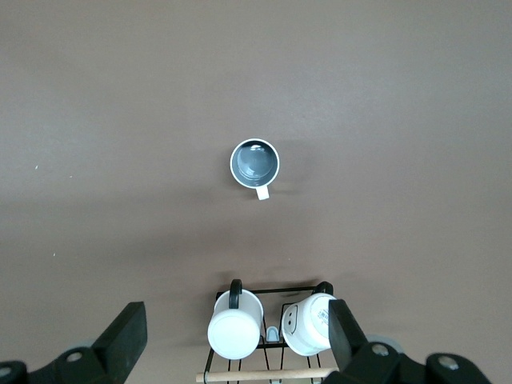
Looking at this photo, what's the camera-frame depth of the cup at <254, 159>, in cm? 59.7 cm
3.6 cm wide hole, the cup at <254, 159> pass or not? No
